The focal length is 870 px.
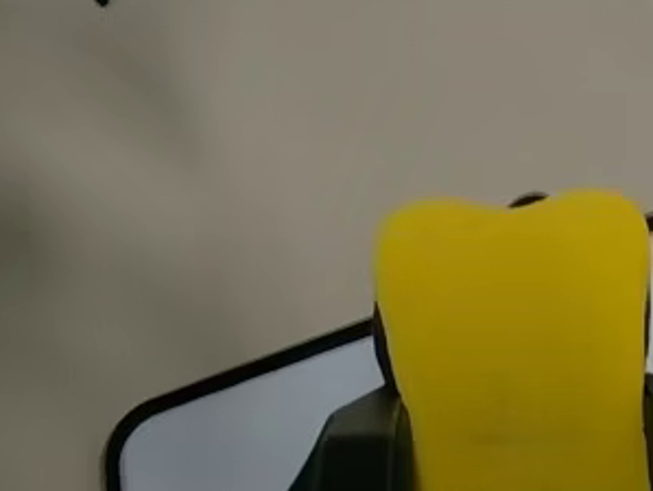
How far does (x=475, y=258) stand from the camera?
0.098 metres

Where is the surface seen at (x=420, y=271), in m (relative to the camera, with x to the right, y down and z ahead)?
(0.011, 0.003, 0.098)

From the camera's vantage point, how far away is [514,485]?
8.5 centimetres

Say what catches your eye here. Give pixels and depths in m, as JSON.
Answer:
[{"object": "eraser", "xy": [529, 489], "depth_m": 0.085}]

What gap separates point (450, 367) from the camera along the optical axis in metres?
0.092

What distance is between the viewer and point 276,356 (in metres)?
0.199

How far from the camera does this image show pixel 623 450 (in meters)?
0.085

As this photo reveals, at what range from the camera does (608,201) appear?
4.05 inches

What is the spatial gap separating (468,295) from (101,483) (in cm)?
13.2

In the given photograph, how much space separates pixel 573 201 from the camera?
0.336ft

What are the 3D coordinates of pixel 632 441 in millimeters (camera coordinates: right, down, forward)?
(32, 20, 86)

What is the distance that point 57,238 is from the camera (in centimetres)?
24.7
